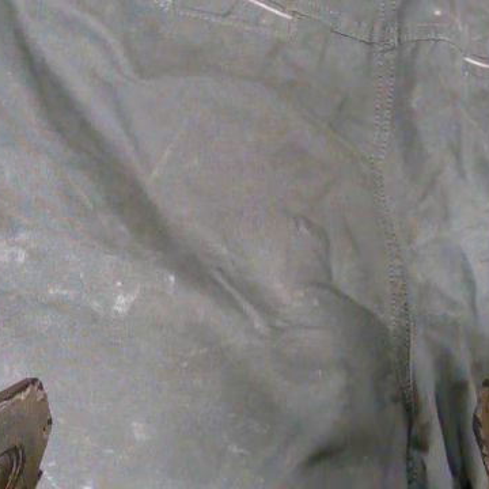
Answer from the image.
Estimate the distance from the fingertips to the black shorts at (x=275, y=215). Give it in mm.
Answer:
The black shorts are 164 mm away.
